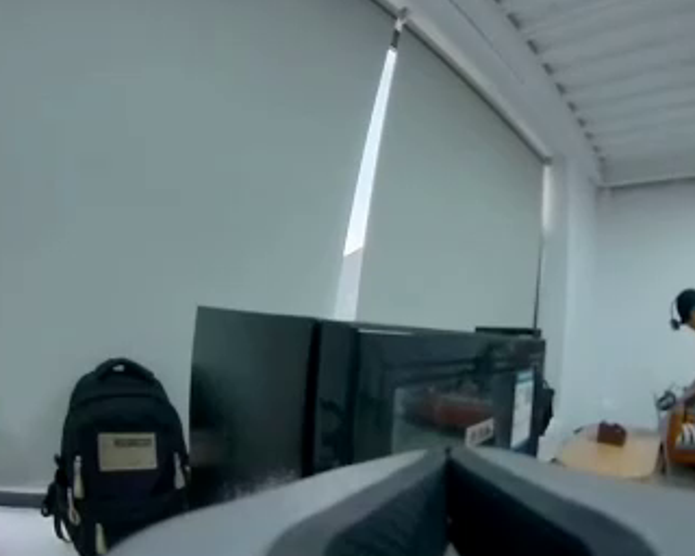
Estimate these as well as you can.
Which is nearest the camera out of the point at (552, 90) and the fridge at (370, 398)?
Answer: The fridge at (370, 398).
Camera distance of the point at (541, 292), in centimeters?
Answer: 217.7 centimeters.
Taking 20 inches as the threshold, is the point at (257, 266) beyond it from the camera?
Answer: Yes.
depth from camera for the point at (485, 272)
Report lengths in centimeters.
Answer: 177.2 centimeters.
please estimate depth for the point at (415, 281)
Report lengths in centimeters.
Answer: 145.3 centimeters.
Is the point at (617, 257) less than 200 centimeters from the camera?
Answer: No.
